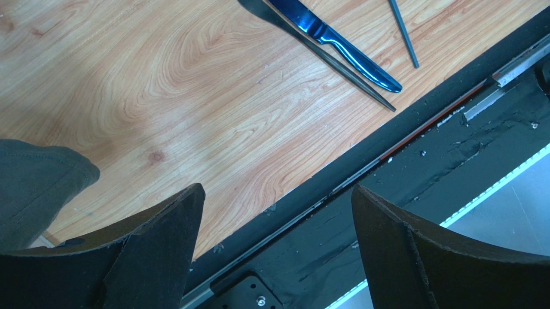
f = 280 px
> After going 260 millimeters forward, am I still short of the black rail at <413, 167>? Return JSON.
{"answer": false}
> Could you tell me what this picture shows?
Two dark gripper fingers reach over a wood-grain tabletop with a shiny blue utensil, some slim dark utensils and a piece of dark fabric, beside a black metal frame.
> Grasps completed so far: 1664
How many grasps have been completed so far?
So far, 1664 grasps have been completed.
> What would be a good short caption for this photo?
A gripper hovers over a wooden tabletop with blue and dark utensils.
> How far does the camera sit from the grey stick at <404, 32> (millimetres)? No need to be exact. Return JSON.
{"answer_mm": 292}
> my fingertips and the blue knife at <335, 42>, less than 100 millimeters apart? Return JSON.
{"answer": false}
